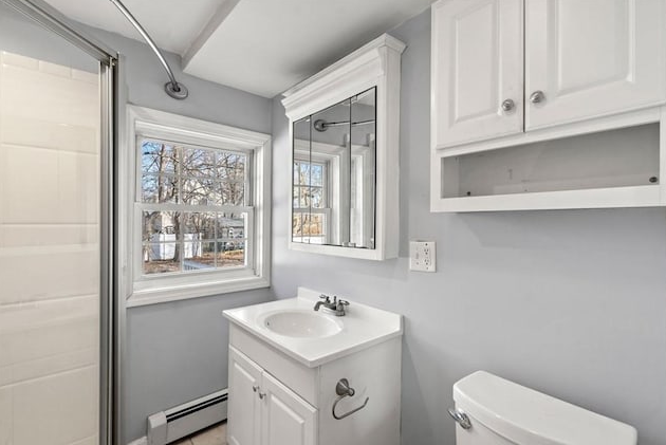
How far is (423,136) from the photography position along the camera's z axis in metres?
1.40

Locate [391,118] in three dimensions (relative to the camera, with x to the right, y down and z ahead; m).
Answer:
(0.27, -0.47, 1.46)

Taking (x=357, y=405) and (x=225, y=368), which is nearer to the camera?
(x=357, y=405)

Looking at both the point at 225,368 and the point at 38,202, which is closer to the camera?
the point at 38,202

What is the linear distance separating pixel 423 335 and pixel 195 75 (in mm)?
1986

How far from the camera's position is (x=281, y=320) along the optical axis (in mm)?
1789

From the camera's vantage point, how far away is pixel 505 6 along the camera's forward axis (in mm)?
971

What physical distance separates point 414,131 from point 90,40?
1269mm

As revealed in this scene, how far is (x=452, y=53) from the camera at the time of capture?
1.11 metres

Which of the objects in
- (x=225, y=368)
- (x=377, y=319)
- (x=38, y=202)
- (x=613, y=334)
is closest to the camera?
(x=613, y=334)

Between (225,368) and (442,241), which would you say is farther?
(225,368)

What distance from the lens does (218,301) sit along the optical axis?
2.17 metres

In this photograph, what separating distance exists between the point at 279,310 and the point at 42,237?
107 centimetres

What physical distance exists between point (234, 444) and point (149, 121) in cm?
185

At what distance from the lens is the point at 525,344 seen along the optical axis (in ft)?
3.62

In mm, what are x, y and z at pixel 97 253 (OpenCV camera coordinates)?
(-921, 120, 1267)

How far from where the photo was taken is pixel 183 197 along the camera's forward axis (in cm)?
214

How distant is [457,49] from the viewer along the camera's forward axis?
1.10 m

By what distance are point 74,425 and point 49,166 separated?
1053 millimetres

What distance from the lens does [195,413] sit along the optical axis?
78.0 inches

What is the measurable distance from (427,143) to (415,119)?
0.43 ft

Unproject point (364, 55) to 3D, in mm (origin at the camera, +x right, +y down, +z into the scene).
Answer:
(141, -753, 1448)

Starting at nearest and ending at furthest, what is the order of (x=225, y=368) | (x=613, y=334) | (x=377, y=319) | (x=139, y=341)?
(x=613, y=334) < (x=377, y=319) < (x=139, y=341) < (x=225, y=368)
